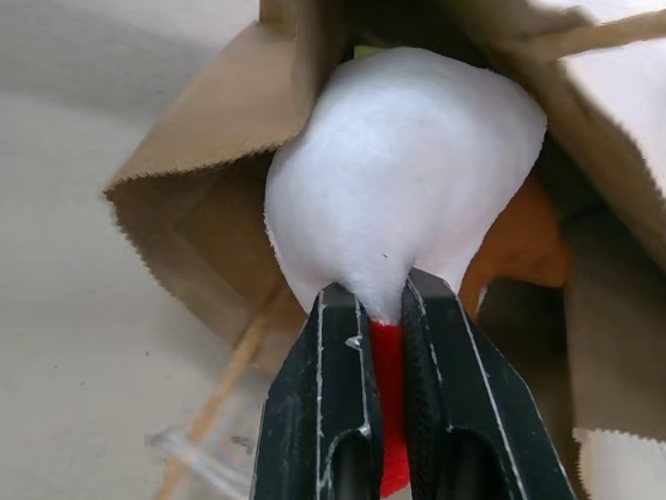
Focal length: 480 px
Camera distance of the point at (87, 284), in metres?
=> 0.153 metres
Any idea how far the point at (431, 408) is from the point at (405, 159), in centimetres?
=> 4.7 centimetres
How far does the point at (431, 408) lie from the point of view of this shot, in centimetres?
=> 6.3 centimetres
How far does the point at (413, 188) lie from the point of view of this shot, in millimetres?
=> 90 millimetres
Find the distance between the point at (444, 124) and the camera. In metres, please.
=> 0.095 metres
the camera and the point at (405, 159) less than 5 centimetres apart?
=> no
